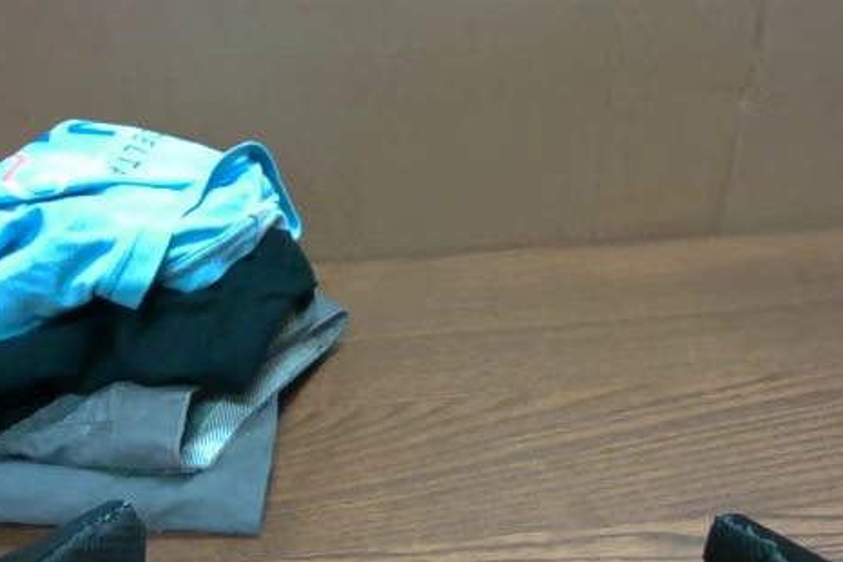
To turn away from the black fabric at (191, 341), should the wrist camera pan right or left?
right
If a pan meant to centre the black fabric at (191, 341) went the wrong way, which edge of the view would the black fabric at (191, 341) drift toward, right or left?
left
